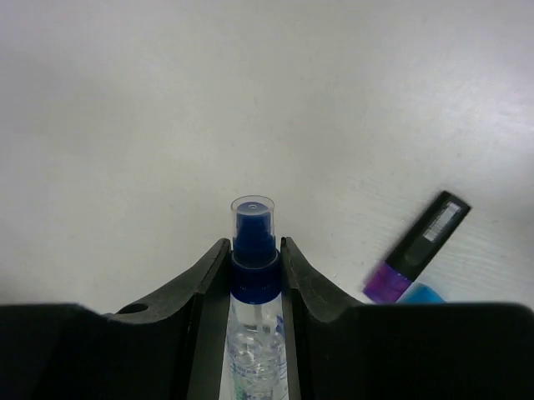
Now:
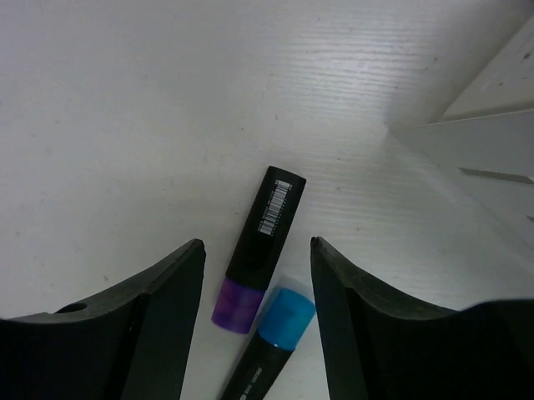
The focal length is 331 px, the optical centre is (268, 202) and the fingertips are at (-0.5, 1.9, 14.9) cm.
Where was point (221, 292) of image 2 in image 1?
[377, 273]
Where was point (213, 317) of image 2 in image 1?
[364, 290]
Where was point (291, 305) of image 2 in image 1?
[430, 299]
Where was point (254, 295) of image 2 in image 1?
[402, 282]
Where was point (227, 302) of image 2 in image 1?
[380, 282]
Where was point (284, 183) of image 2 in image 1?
[455, 206]
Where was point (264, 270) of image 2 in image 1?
[416, 265]
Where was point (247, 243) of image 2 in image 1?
[410, 242]
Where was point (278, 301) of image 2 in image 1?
[421, 293]
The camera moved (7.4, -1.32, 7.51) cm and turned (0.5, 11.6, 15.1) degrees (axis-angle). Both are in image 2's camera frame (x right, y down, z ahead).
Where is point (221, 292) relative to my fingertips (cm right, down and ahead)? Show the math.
Match in image 1: (377, 273)
Lens distortion: small
With the camera's turn undone = (377, 273) rotated by (-0.5, -11.6, -15.1) degrees = (321, 252)
Shift in x = 321 − 221 = 100 px
Pixels from centre = 321 − 268 = 53 px
Depth = (focal length × move right − pixels from centre × move ahead) / shift = (331 × 7.4 − 53 × 7.51) / 100 = (2449.4 − 398.03) / 100 = 2051.37 / 100 = 20.5 cm
Right of the camera = (x − centre x) × depth / focal length = (221 − 268) × 20.5 / 331 = -2.9 cm
Down from the camera = (y − centre y) × depth / focal length = (292 − 202) × 20.5 / 331 = 5.6 cm
From the fingertips = (right, down, depth) − fingertips = (-2.9, 5.6, 20.5) − (-0.5, 1.9, 14.9) = (-2.4, 3.7, 5.6) cm
Is that point where the fingertips would close? no
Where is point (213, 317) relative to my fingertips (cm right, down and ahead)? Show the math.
Match in image 1: (364, 290)
Lens distortion: small
With the camera's turn undone = (364, 290) rotated by (-0.5, -11.6, -15.1) degrees = (314, 271)
Shift in x = 314 − 213 = 101 px
Pixels from centre = 314 − 268 = 46 px
Depth = (focal length × move right − pixels from centre × move ahead) / shift = (331 × 7.4 − 46 × 7.51) / 101 = (2449.4 − 345.46) / 101 = 2103.94 / 101 = 20.8 cm
Right of the camera = (x − centre x) × depth / focal length = (213 − 268) × 20.8 / 331 = -3.5 cm
Down from the camera = (y − centre y) × depth / focal length = (317 − 202) × 20.8 / 331 = 7.2 cm
From the fingertips = (right, down, depth) − fingertips = (-3.5, 7.2, 20.8) − (-0.5, 1.9, 14.9) = (-3.0, 5.3, 5.9) cm
Is that point where the fingertips would close? no
